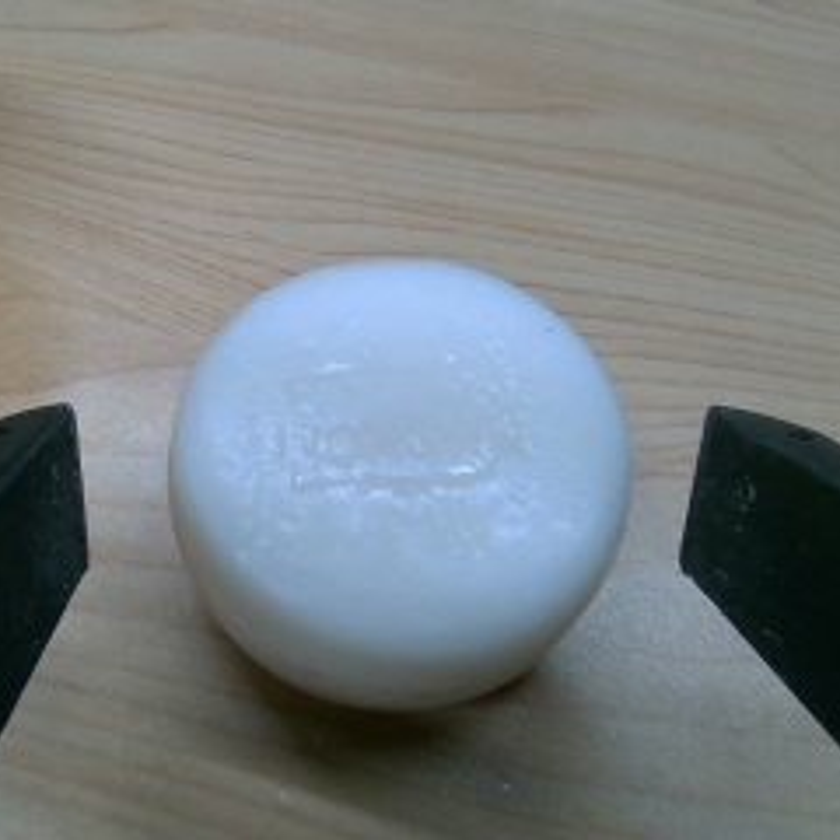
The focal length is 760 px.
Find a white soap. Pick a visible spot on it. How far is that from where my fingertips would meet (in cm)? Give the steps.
Where the fingertips would meet: at (380, 464), depth ≈ 11.2 cm
White soap: at (400, 463), depth ≈ 9.9 cm
Ahead = object depth - fingertip depth = 9.9 - 11.2 = -1.3 cm
Right of the fingertips ≈ 0.2 cm
Down from the fingertips ≈ -0.1 cm
Distance = sqrt(ahead^2 + right^2 + down^2) = sqrt((-1.3)^2 + 0.2^2 + (-0.1)^2) = 1.3 cm
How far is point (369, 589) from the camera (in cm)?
9.3
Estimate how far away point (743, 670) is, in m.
0.124
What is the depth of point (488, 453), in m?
0.100
